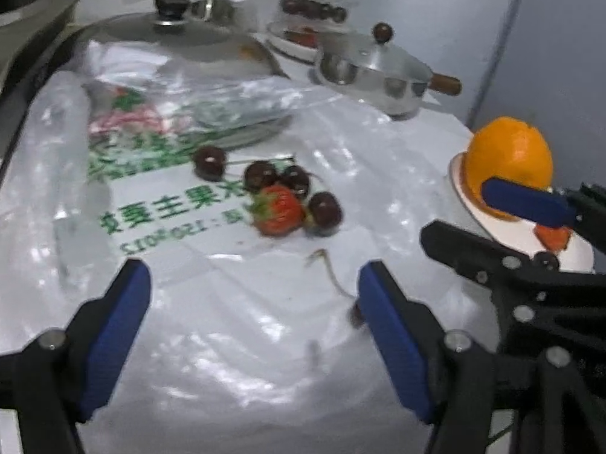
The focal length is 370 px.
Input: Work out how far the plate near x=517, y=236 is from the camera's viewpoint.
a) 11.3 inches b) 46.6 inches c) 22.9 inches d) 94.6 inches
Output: a)
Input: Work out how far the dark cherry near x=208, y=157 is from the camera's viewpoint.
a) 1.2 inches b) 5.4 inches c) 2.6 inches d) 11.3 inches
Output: d)
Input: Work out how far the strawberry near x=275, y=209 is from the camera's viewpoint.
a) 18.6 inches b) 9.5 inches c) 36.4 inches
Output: b)
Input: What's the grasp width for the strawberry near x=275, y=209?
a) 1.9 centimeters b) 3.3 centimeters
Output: b)
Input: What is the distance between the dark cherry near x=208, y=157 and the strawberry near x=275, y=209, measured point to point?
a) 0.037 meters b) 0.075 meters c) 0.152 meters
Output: b)
